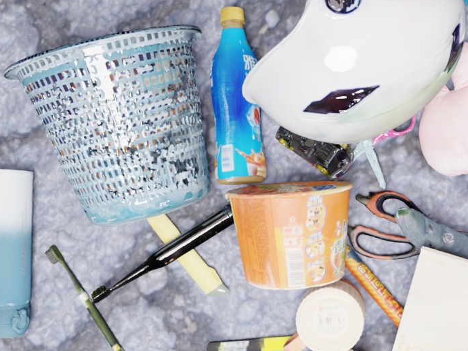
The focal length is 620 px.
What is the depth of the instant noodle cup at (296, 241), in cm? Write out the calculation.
Edges: (225, 196), (349, 196)
Real size ≈ 14.8 cm
Size in pixels = 349 - 225 = 124 px
Depth = focal length · real size / size in pixels = 620 · 14.8 / 124 = 74.0 cm
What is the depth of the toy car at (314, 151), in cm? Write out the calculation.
Edges: (276, 138), (352, 159)
Real size ≈ 10.0 cm
Size in pixels = √((352 - 276)² + (159 - 138)²) = 79 px
Depth = focal length · real size / size in pixels = 620 · 10.0 / 79 = 78.5 cm
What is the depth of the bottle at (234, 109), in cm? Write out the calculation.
Edges: (232, 6), (241, 184)
Real size ≈ 22.4 cm
Size in pixels = √((241 - 232)² + (184 - 6)²) = 178 px
Depth = focal length · real size / size in pixels = 620 · 22.4 / 178 = 78.0 cm
